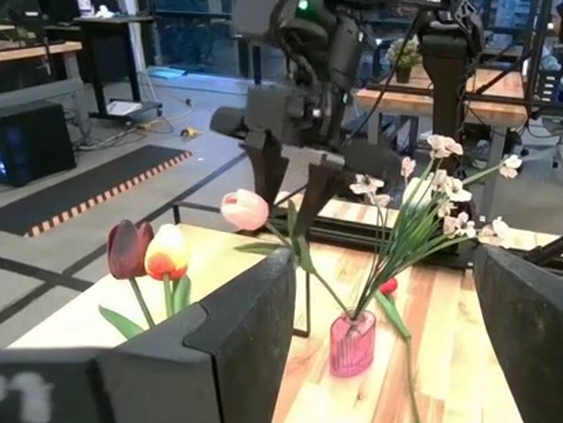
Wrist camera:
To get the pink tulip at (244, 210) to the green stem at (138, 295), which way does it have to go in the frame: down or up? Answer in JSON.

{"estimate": "down"}

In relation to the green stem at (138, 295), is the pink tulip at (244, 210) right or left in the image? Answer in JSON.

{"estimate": "right"}

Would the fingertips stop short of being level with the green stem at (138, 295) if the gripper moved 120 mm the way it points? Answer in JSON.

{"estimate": true}

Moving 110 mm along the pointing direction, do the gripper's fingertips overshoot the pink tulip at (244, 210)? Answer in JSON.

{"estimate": false}

